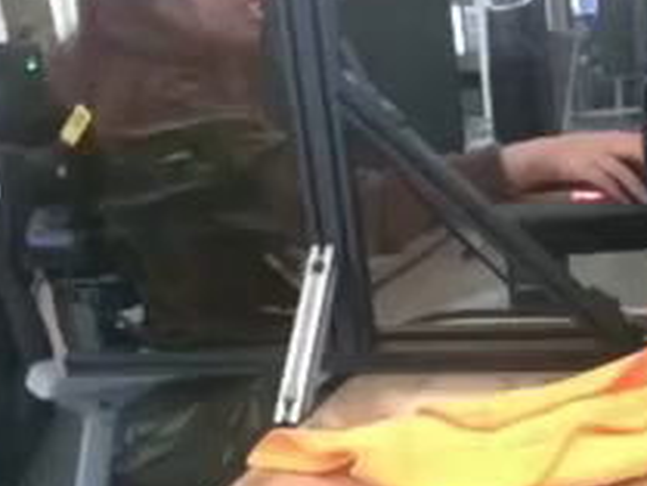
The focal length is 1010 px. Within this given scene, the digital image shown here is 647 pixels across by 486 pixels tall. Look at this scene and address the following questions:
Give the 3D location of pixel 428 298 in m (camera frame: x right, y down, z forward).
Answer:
(0.098, 0.051, 0.907)

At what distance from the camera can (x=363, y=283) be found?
0.821m

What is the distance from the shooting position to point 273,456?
65.7 centimetres

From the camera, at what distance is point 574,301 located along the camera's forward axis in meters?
0.753

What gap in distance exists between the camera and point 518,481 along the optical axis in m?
0.533

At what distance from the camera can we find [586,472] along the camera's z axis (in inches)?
21.35

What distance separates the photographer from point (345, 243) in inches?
31.68

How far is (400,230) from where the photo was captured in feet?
2.947

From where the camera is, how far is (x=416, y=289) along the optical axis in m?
0.907

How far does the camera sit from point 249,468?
65.8cm

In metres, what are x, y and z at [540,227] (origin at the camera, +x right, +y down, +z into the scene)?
(0.176, -0.012, 0.798)
